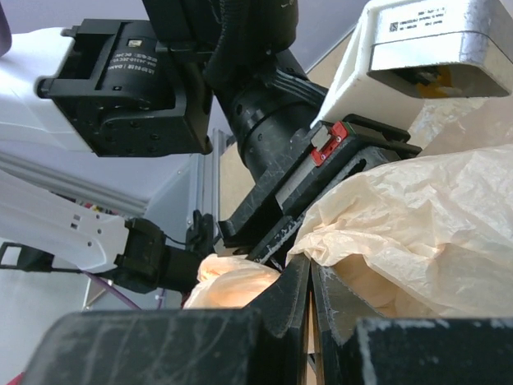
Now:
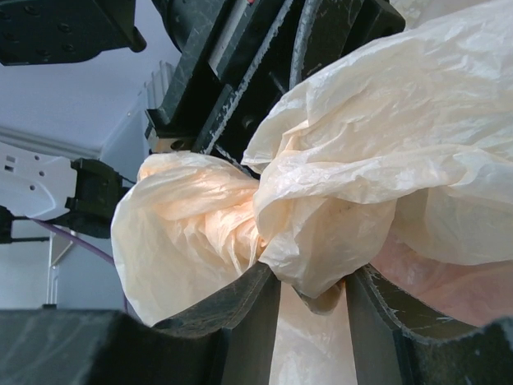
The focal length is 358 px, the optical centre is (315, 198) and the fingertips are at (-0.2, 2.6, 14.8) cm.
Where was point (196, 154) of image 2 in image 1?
[252, 262]
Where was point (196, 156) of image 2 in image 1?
[251, 264]
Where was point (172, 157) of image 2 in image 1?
[230, 261]
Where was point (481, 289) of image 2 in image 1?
out of view
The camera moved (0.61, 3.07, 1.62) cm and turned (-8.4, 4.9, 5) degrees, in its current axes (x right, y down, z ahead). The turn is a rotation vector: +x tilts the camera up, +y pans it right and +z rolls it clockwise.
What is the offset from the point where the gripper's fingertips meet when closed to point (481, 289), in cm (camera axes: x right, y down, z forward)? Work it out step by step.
In image 1: out of view, so can't triangulate
Depth by eye ≈ 20.2 cm
Right of the camera = (x − centre x) × depth ÷ focal length = (481 − 315) × 20.2 ÷ 358 = 9.4 cm
Down from the camera = (y − centre y) × depth ÷ focal length = (289 − 198) × 20.2 ÷ 358 = 5.1 cm
From the fingertips = (right, down, depth) − fingertips = (9.4, 5.1, 20.2) − (-0.2, 2.6, 14.8) = (9.6, 2.5, 5.4) cm
Between the fingers? no
